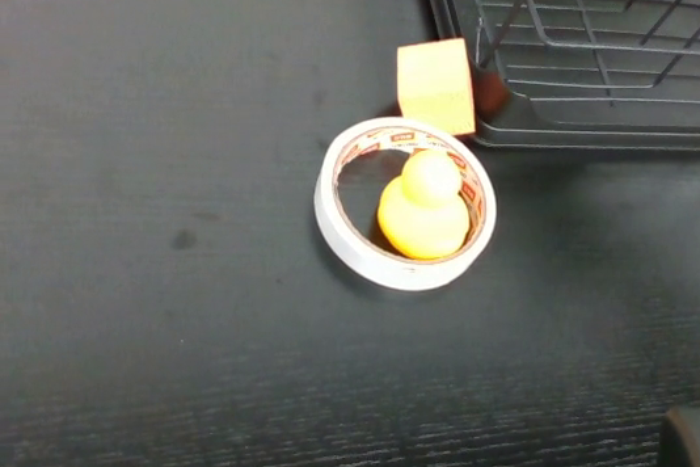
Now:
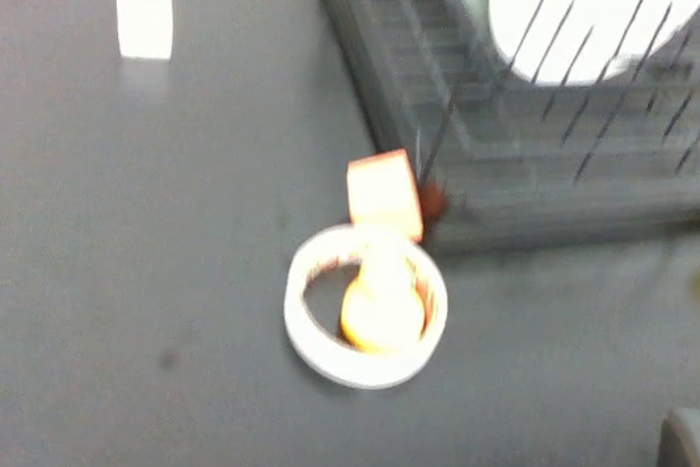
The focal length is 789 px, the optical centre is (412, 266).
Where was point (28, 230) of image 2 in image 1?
[36, 77]
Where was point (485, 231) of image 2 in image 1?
[544, 134]
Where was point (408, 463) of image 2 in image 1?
[436, 380]
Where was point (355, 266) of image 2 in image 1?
[398, 157]
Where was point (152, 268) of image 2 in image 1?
[172, 135]
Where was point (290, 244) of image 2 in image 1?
[326, 126]
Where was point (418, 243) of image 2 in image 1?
[470, 141]
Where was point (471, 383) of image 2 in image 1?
[511, 301]
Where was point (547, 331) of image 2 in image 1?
[599, 252]
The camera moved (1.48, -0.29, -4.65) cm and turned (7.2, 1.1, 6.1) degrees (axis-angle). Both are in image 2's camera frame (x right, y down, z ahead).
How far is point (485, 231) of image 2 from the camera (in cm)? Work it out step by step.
Match in image 1: (544, 134)
Lens distortion: small
Without the rotation = (544, 134) rotated by (-7.2, -1.1, -6.1) degrees = (517, 222)
Shift in x = 517 - 485 = 32 px
Pixels from centre = 517 - 412 = 105 px
Depth = (focal length * move right - pixels from centre * move ahead) / shift = (789 * 1.48 - 105 * (-4.65)) / 32 = (1167.72 - (-488.25)) / 32 = 1655.97 / 32 = 51.7 cm
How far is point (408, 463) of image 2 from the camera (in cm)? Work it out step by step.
Match in image 1: (436, 380)
Lens distortion: small
Without the rotation = (436, 380) rotated by (-7.2, -1.1, -6.1) degrees = (439, 481)
Shift in x = 439 - 408 = 31 px
Pixels from centre = 439 - 412 = 27 px
Depth = (focal length * move right - pixels from centre * move ahead) / shift = (789 * 1.48 - 27 * (-4.65)) / 31 = (1167.72 - (-125.55)) / 31 = 1293.27 / 31 = 41.7 cm
